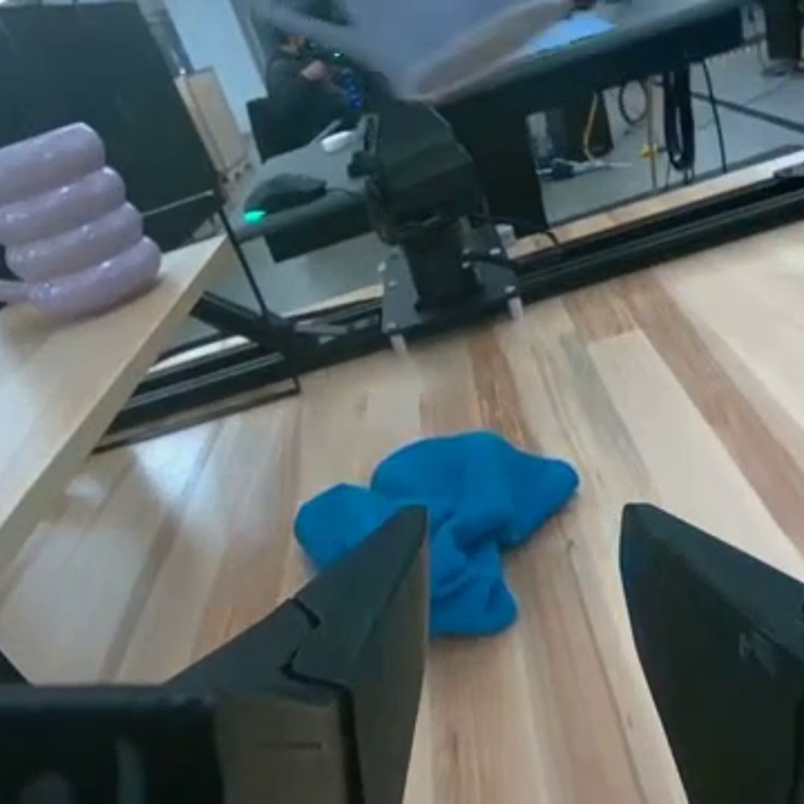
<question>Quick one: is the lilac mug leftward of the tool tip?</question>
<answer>Yes.</answer>
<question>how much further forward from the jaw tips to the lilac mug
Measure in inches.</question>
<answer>13.7 inches.</answer>
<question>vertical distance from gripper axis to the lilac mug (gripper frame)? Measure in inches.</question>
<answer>Up: 1.1 inches.</answer>
